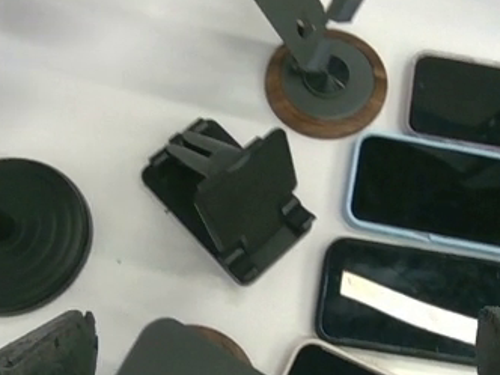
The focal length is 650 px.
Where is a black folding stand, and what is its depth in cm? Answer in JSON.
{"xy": [222, 185], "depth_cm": 37.2}
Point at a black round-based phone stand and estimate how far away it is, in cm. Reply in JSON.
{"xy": [3, 276], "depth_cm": 43.0}
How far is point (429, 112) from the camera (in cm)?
48.9
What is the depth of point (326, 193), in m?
0.47
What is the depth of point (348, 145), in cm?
48.7
